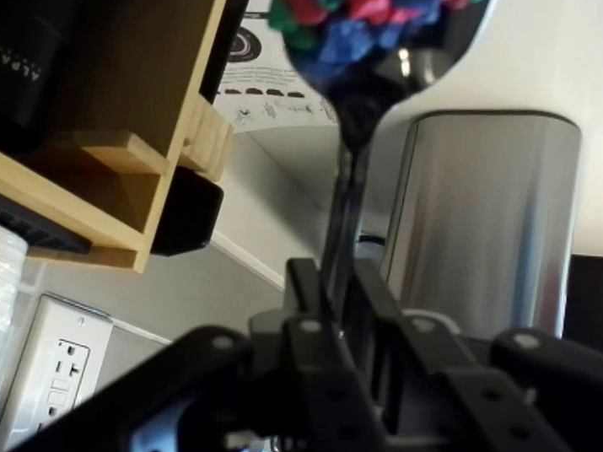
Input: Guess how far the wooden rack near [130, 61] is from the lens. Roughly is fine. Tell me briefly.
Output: The wooden rack near [130, 61] is at a depth of 0.31 m.
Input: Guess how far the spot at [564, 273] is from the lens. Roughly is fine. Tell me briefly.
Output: The spot at [564, 273] is at a depth of 0.44 m.
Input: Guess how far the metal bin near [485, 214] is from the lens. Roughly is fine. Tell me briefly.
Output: The metal bin near [485, 214] is at a depth of 0.44 m.
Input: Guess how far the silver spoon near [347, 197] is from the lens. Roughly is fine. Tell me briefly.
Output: The silver spoon near [347, 197] is at a depth of 0.15 m.
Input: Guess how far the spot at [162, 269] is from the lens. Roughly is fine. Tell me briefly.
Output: The spot at [162, 269] is at a depth of 0.49 m.
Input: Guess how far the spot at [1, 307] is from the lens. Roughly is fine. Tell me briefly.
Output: The spot at [1, 307] is at a depth of 0.24 m.
